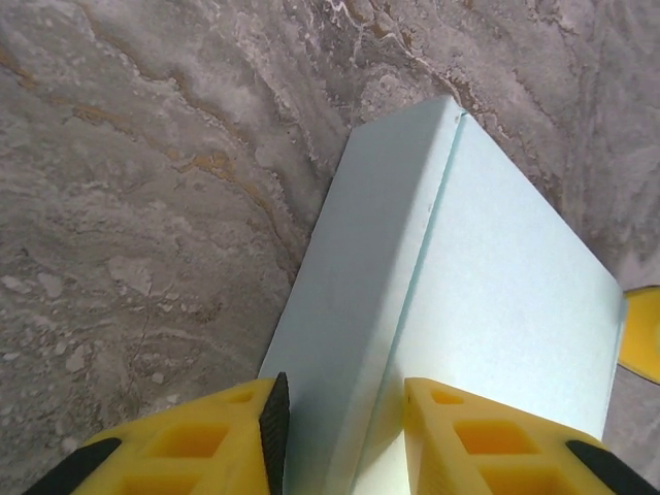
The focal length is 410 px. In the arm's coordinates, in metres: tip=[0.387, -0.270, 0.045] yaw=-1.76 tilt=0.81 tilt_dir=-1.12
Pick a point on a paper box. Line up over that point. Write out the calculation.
Paper box: pixel (485, 299)
Spot straight below the gripper: (340, 400)
Offset right in the picture ≈ 0.044 m
Offset up in the picture ≈ 0.021 m
Picture right, in the arm's axes = (cos(yaw), sin(yaw)) = (cos(-1.76), sin(-1.76)) = (-0.188, -0.982)
Picture up, in the arm's axes = (-sin(yaw), cos(yaw)) = (0.982, -0.188)
Move = offset right · picture right + offset up · picture up = 0.044 · (-0.188, -0.982) + 0.021 · (0.982, -0.188) = (0.012, -0.047) m
New position = tip + move = (0.387, -0.270) + (0.012, -0.047) = (0.399, -0.317) m
Length of the move = √(0.012² + (-0.047)²) = 0.049 m
Lined up before the move (within 0.02 m)? 0.049 ≥ 0.02, so no
